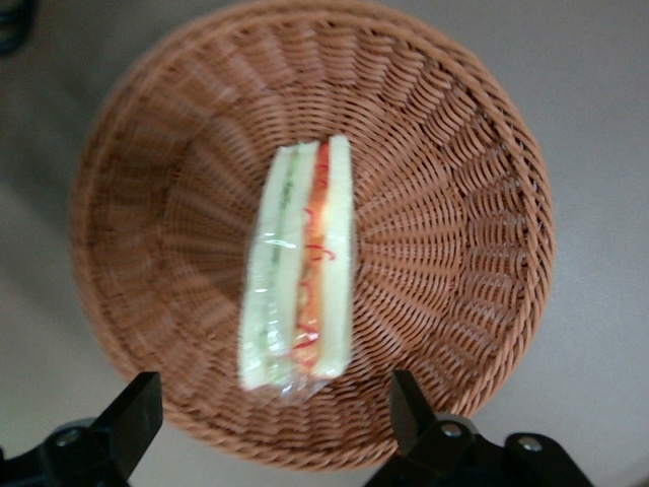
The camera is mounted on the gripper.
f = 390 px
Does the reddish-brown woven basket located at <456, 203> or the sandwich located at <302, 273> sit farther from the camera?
the reddish-brown woven basket
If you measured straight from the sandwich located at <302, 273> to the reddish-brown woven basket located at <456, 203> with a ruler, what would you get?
13.0 centimetres
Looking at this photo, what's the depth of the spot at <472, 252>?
27.0 centimetres
